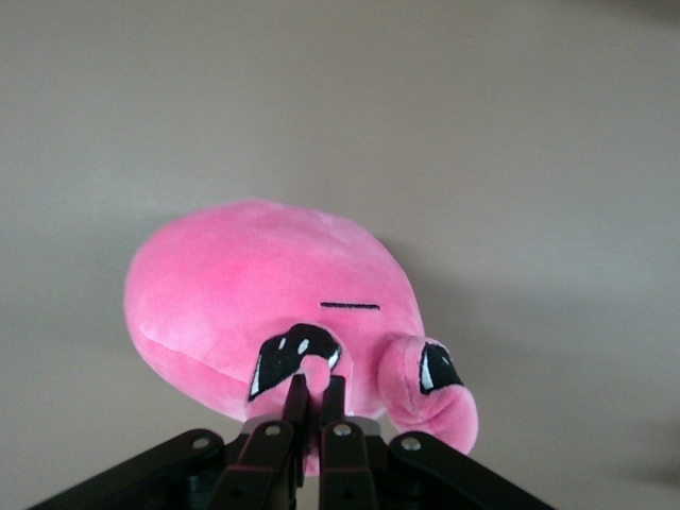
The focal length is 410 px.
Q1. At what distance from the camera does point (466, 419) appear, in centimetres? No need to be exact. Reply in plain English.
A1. It's 16 cm away.

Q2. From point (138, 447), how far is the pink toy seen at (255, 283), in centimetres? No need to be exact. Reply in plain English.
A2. ~29 cm

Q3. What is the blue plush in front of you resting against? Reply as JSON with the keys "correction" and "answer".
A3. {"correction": "The plush is pink, not blue.", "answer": "a plain greyish surface"}

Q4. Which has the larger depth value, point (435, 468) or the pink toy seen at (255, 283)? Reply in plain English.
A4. That would be the pink toy seen at (255, 283).

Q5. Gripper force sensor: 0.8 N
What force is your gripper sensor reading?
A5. 0.8 N

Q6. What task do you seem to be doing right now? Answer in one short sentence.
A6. I seem to be grasping or picking up a soft plush toy.

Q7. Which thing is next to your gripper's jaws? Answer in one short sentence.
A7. A plush toy with embroidered black and white eyes is right at the tips of the gripper's jaws.

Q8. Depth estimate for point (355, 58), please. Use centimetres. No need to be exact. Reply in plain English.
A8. Around 40 cm.

